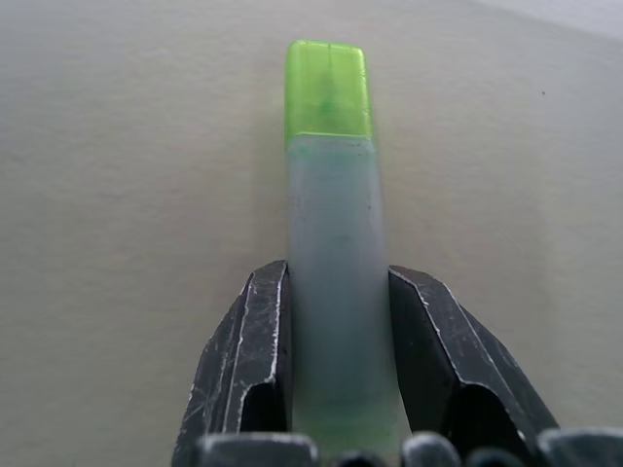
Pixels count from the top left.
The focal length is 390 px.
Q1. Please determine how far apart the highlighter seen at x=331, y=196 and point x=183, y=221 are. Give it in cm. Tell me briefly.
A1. The highlighter seen at x=331, y=196 and point x=183, y=221 are 4.2 centimeters apart.

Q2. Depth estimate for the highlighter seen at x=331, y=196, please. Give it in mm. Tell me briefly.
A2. The range from the camera to the highlighter seen at x=331, y=196 is 92 millimeters.

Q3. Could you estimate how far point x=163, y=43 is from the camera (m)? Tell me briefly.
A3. Relative to the camera, point x=163, y=43 sits at a depth of 0.124 meters.

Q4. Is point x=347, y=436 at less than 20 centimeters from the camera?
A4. yes

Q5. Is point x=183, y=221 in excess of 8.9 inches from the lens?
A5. no

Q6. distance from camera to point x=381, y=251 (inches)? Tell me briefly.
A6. The camera is separated from point x=381, y=251 by 3.6 inches.

